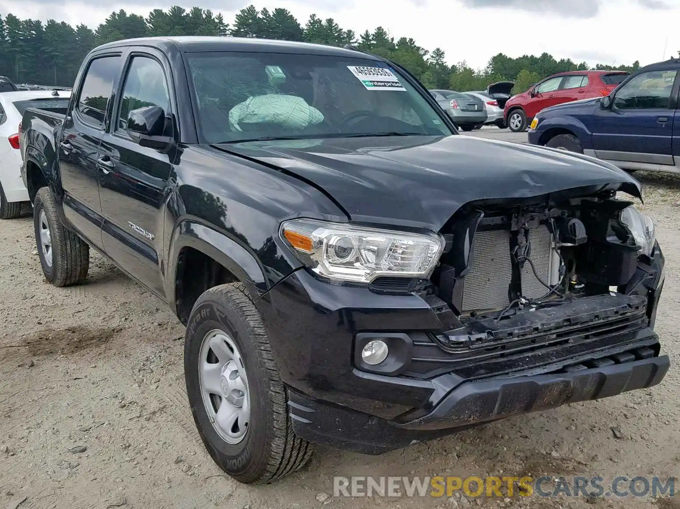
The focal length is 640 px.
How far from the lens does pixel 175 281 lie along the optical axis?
3.01 m

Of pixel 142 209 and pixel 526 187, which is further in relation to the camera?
pixel 142 209

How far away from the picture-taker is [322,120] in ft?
11.2

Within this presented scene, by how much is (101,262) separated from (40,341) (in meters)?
1.97

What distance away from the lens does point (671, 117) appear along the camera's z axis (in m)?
8.29

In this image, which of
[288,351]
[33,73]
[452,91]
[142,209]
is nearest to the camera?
[288,351]

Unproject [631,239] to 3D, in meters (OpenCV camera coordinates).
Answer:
(1.27, -0.06, 2.77)

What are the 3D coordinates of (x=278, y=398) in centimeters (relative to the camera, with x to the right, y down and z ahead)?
(-22, 53, 232)

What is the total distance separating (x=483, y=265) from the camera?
8.22 ft

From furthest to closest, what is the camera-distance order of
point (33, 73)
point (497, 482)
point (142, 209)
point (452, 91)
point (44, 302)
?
point (33, 73) > point (452, 91) > point (44, 302) > point (142, 209) > point (497, 482)

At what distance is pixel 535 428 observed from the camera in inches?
123

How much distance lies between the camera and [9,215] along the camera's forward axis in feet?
25.9

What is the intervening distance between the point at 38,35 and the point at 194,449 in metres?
89.8

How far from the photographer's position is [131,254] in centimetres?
360

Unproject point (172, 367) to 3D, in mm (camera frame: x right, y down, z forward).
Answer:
(-1007, 679, 3829)

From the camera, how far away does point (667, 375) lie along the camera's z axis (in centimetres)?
367

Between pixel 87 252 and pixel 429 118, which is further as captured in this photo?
pixel 87 252

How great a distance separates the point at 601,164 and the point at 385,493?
1.75 m

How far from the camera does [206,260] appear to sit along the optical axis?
2.94 metres

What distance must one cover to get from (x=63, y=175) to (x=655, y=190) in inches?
311

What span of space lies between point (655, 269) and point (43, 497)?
9.19ft

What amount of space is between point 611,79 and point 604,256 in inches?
554

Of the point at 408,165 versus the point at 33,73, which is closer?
the point at 408,165
